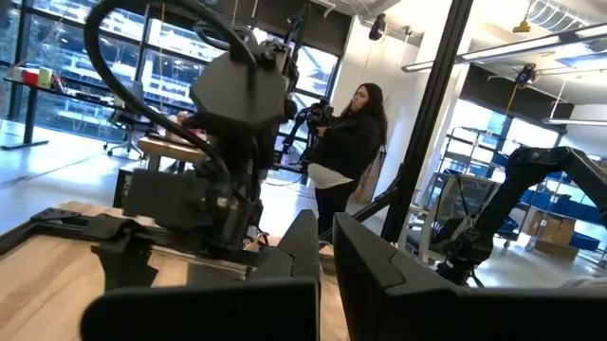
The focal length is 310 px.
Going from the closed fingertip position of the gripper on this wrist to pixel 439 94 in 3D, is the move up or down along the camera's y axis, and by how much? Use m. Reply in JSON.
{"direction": "up", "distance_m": 0.196}

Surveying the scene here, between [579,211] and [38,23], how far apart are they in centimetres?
809.8

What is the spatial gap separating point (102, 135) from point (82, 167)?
2.728 ft

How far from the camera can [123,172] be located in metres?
2.34

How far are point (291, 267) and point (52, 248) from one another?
0.66 m

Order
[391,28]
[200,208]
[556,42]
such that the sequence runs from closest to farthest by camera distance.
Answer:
[200,208] → [556,42] → [391,28]

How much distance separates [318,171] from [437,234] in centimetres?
92.7

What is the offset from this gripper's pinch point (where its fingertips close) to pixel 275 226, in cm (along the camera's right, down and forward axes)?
(-30.4, 50.4, 290.5)

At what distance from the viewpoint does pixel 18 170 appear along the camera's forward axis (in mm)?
2885

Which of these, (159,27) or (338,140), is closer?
(338,140)

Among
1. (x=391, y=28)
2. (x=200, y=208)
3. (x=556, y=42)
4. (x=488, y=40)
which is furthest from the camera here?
(x=391, y=28)

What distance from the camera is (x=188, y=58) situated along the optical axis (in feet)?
13.53

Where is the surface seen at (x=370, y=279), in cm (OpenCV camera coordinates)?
(1.4, 2.3, 6.5)

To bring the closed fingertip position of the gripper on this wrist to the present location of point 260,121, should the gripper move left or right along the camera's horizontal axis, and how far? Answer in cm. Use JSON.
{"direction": "left", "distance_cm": 4.1}

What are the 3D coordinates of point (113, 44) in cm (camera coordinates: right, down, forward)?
(-250.5, -168.9, 396.3)

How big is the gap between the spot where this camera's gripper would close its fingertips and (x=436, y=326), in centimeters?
7.1

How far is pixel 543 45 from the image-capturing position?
2.79m

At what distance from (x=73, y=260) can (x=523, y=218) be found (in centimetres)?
590.5

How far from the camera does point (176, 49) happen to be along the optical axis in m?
4.09

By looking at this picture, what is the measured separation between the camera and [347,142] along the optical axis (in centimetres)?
198.0

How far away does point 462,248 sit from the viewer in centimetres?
80.5

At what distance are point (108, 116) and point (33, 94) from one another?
0.77 metres

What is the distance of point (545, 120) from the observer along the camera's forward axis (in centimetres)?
484.2

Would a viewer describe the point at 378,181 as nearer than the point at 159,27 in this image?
No

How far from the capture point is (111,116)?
159.12 inches

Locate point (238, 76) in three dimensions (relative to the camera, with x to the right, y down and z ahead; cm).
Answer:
(-4.8, -7.0, 22.0)

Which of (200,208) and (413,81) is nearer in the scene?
(200,208)
